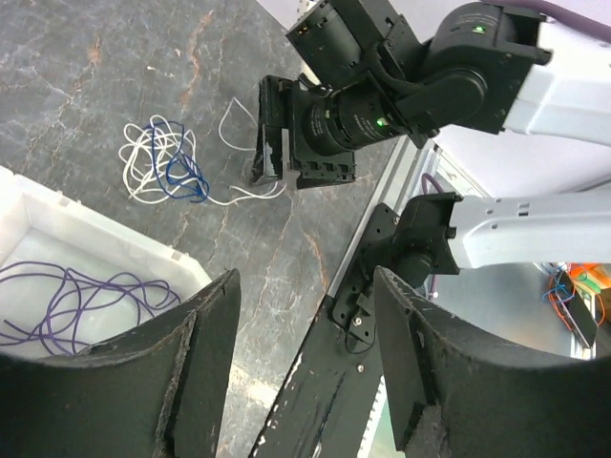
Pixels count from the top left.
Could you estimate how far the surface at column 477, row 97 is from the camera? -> 9.2 in or so.
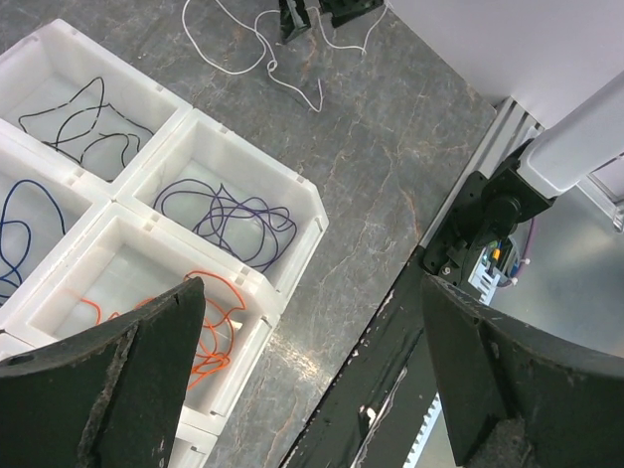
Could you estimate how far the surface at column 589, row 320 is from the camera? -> 23.2 in or so.
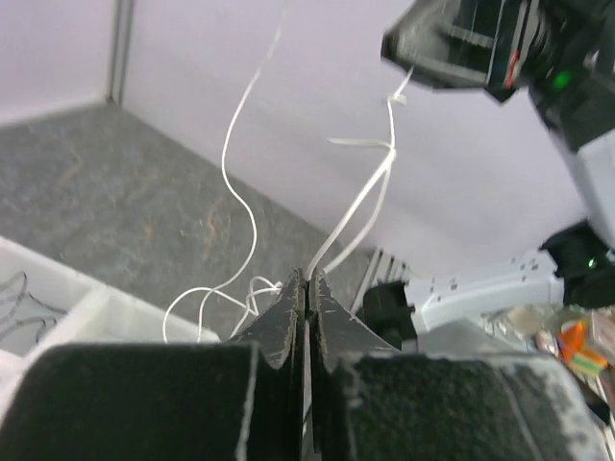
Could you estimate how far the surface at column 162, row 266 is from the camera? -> 23.0 in or so.
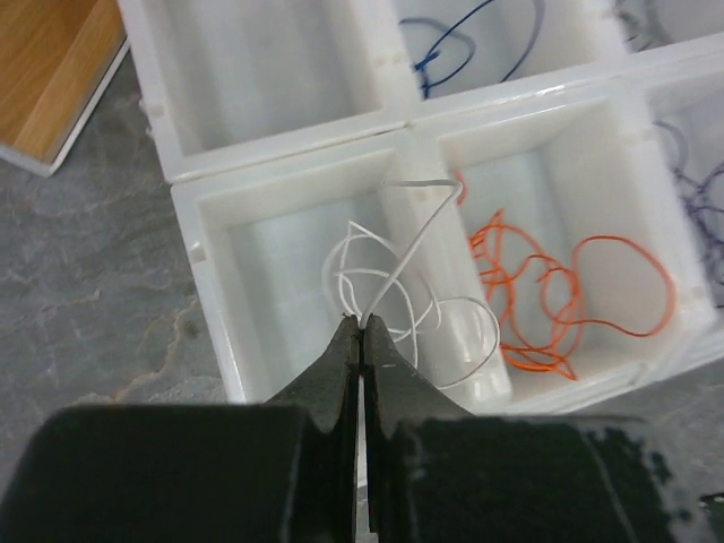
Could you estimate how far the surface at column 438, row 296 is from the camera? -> 8.7 in or so.
